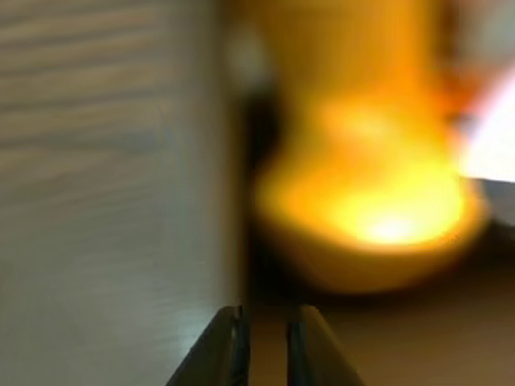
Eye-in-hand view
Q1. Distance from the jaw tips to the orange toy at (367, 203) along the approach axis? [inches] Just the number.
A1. 2.0

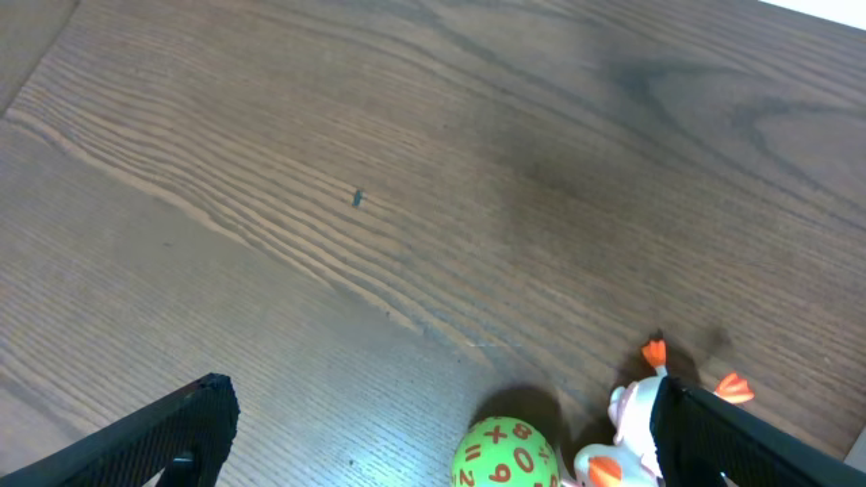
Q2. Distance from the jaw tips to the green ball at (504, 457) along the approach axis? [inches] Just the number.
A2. 4.0

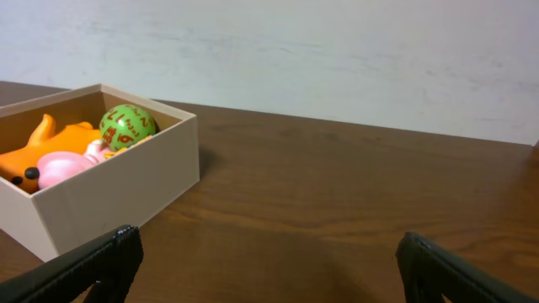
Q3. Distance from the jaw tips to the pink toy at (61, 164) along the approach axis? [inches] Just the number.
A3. 7.0

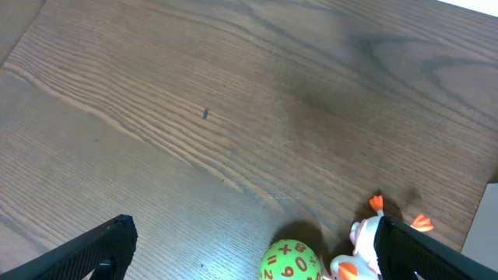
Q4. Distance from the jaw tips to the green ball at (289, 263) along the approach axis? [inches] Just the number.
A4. 4.0

